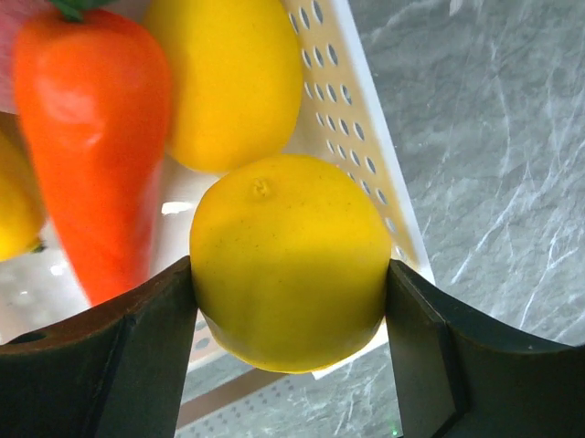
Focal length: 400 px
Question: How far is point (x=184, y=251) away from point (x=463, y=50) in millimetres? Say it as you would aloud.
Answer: one hundred ninety-eight millimetres

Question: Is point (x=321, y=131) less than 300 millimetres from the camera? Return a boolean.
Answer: true

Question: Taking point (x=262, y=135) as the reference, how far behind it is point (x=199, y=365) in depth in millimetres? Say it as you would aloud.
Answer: ninety-five millimetres

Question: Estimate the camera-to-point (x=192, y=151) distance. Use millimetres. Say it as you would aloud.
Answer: one hundred fifty-eight millimetres

